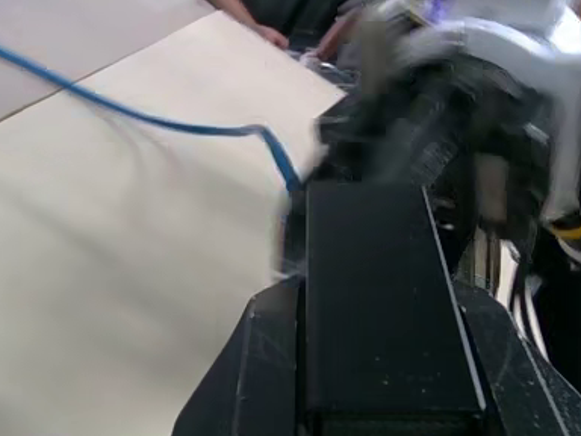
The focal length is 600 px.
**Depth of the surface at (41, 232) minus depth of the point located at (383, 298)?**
21.3 cm

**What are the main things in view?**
Black gripper, pale tabletop, blue cable, hands, blurry dark equipment

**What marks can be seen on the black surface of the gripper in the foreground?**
It has small pale specks scattered over it.

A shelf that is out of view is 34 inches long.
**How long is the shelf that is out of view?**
The shelf is 34 inches long.

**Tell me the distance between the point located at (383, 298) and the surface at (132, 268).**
24.4 cm

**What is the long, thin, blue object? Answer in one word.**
Cable

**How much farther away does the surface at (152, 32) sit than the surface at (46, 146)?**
21.9 cm

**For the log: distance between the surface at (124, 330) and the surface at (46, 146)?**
13.4 cm

